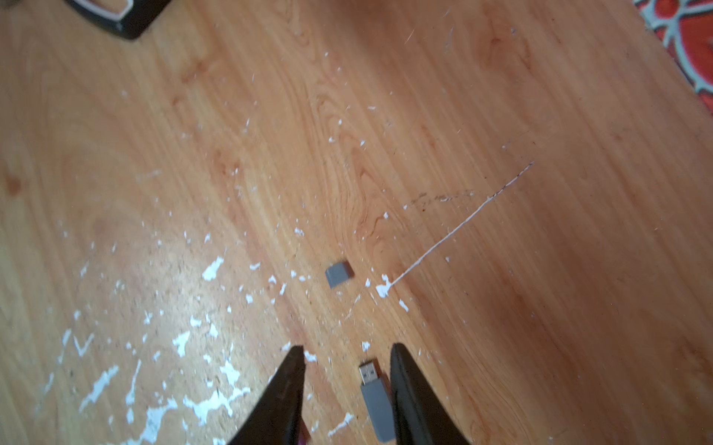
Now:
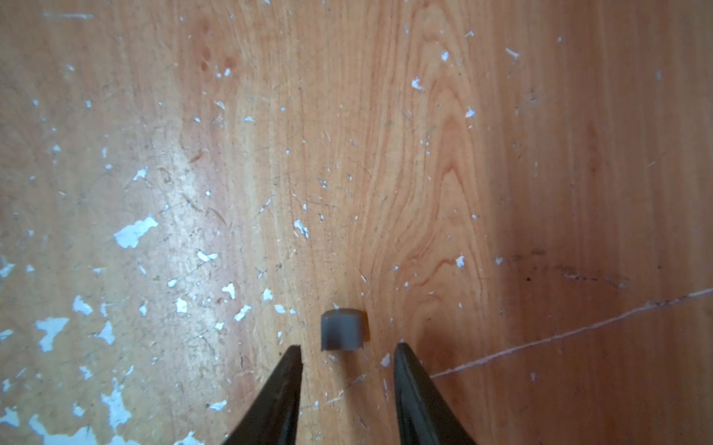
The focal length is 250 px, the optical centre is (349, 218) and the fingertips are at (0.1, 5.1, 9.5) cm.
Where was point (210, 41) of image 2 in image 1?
[223, 159]
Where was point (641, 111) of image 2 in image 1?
[443, 109]
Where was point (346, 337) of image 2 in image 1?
[342, 279]
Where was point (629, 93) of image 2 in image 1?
[434, 104]
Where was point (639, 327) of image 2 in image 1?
[489, 211]
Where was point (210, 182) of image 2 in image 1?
[244, 227]
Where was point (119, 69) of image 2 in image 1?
[181, 191]
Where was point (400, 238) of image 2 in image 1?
[351, 216]
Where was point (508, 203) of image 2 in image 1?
[398, 177]
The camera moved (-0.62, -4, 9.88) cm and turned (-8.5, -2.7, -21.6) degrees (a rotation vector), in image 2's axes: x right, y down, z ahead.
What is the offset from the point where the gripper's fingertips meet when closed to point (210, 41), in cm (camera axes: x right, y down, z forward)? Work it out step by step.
In image 1: (223, 159)
Lens distortion: small
Corrected for the turn = (223, 159) rotated by (8.5, 2.7, 21.6) degrees = (269, 78)
Disparity in x = 269 - 210 = 59 px
Pixels from centre = 269 - 349 = -80 px
Depth = (focal length * move right - pixels from centre * move ahead) / disparity = (250 * (-0.62) - (-80) * 9.88) / 59 = (-155 - (-790.4)) / 59 = 635.4 / 59 = 10.8 cm
Right of the camera ~ -6.0 cm
Down from the camera ~ -7.2 cm
Offset = (right, down, depth) - fingertips = (-6.0, -7.2, 10.8) - (0.1, 5.1, 9.5) = (-6.1, -12.3, 1.3) cm
Between the fingers? no
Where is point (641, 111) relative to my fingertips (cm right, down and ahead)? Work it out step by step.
In image 1: (443, 109)
Lens distortion: small
Corrected for the turn = (443, 109) rotated by (8.5, 2.7, 21.6) degrees = (508, 109)
Disparity in x = 508 - 641 = -133 px
Pixels from centre = 508 - 349 = 159 px
Depth = (focal length * move right - pixels from centre * move ahead) / disparity = (250 * (-0.62) - 159 * 9.88) / (-133) = (-155 - 1570.92) / (-133) = -1725.92 / (-133) = 13.0 cm
Right of the camera ~ 15.2 cm
Down from the camera ~ -5.2 cm
Offset = (right, down, depth) - fingertips = (15.2, -5.2, 13.0) - (0.1, 5.1, 9.5) = (15.1, -10.3, 3.5) cm
Between the fingers? no
